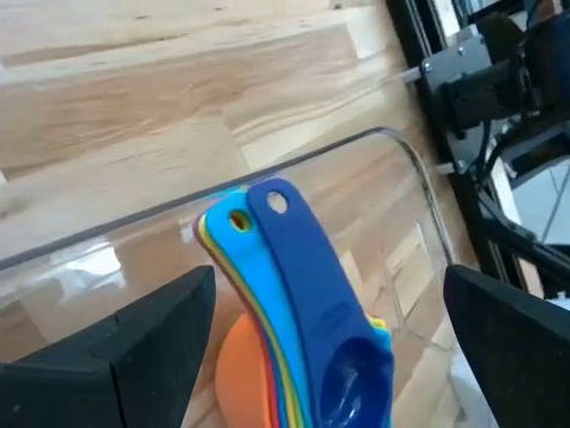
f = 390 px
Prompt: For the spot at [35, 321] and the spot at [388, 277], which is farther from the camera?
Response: spot at [388, 277]

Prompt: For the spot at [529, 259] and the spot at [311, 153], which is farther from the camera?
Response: spot at [529, 259]

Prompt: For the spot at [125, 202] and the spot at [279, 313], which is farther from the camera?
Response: spot at [125, 202]

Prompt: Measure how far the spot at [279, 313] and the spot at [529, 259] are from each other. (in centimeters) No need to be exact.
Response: 38

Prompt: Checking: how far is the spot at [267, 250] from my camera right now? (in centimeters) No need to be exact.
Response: 16

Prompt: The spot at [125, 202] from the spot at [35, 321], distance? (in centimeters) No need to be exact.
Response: 6

